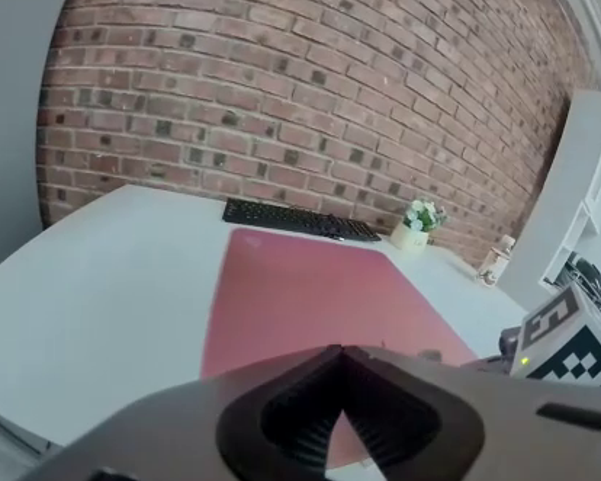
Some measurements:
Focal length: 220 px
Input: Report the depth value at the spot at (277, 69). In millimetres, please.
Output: 497 mm
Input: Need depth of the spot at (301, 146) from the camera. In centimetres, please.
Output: 60.3 cm
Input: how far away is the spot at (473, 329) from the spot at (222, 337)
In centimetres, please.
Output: 45.2 cm
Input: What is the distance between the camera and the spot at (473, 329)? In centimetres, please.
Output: 33.7 cm
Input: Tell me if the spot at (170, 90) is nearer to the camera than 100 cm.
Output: yes
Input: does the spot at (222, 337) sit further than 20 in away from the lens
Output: no
